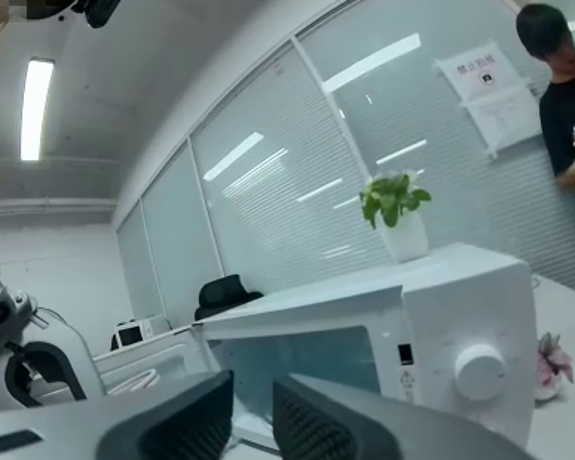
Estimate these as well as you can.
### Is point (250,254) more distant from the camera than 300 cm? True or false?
False

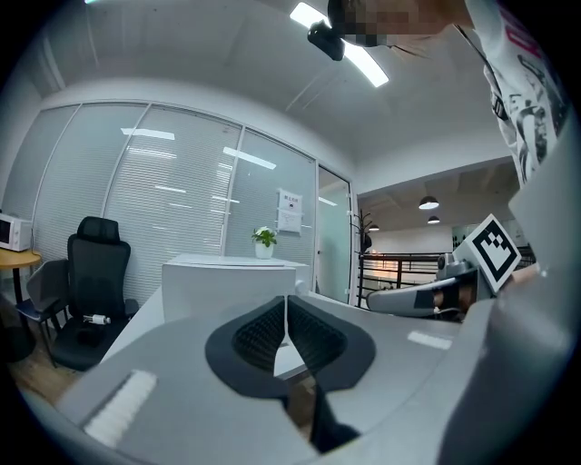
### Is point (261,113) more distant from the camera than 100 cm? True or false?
True

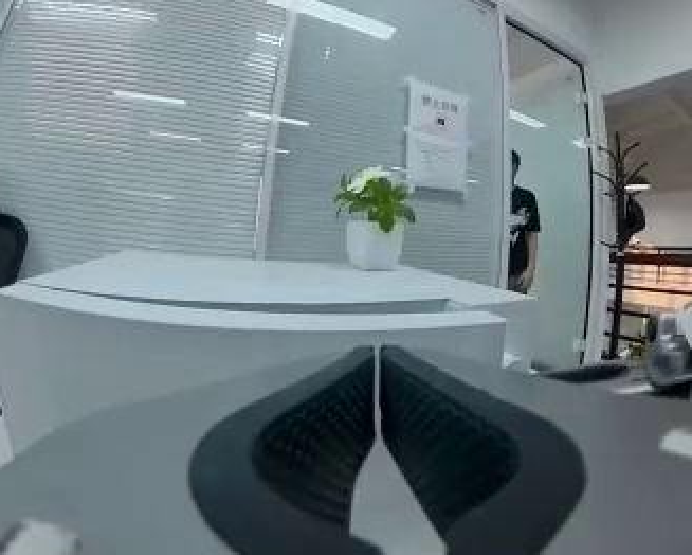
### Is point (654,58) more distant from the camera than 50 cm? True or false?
True

